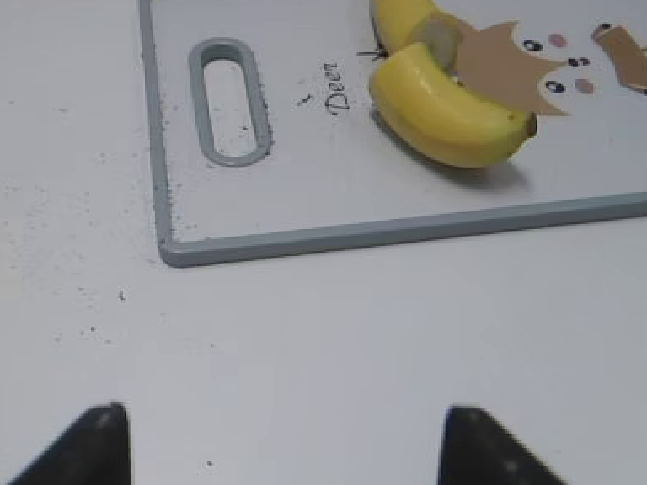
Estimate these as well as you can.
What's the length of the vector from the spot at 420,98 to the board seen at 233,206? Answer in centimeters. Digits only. 11.1
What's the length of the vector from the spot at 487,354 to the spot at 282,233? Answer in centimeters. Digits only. 11.5
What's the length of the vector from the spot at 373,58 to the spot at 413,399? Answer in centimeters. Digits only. 22.7
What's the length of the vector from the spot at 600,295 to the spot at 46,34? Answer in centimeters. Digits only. 36.4
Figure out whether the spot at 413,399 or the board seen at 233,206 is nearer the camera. spot at 413,399
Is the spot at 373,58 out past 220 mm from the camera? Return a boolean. True
